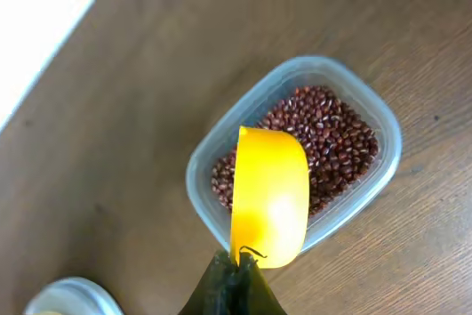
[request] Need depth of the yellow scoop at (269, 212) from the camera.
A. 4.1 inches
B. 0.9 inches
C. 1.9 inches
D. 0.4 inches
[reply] A.
